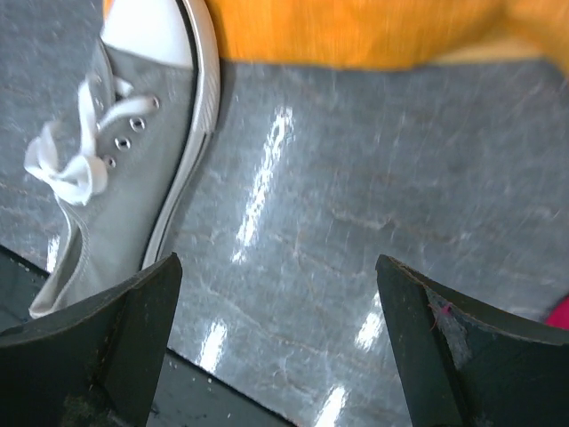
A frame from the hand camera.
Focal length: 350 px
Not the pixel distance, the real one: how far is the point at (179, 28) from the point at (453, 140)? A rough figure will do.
approx. 0.18 meters
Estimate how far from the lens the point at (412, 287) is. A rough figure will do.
approx. 0.11 meters
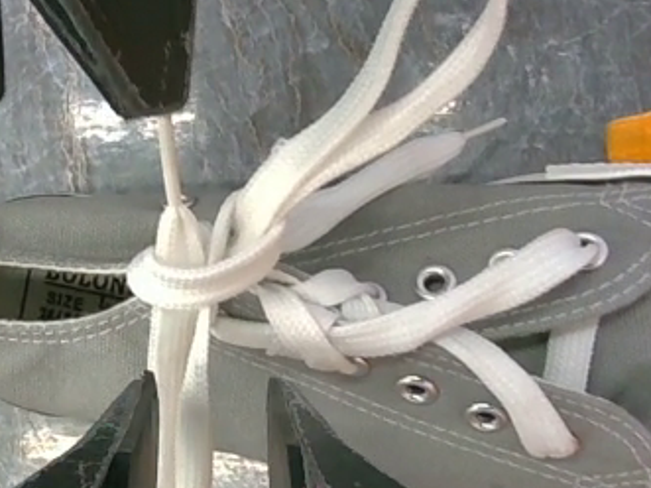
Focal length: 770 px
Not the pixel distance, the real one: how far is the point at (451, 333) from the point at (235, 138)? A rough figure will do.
approx. 0.10 meters
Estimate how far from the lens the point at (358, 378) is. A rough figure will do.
approx. 0.18 meters
